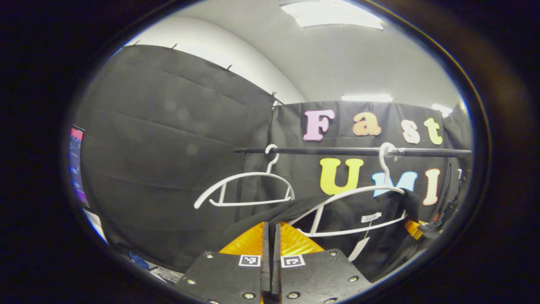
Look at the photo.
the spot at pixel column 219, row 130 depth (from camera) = 0.947 m
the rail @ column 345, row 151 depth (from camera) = 0.259 m
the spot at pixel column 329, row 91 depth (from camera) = 2.041 m
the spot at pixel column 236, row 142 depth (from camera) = 1.063 m
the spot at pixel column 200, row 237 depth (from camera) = 0.763 m
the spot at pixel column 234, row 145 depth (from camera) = 1.047 m
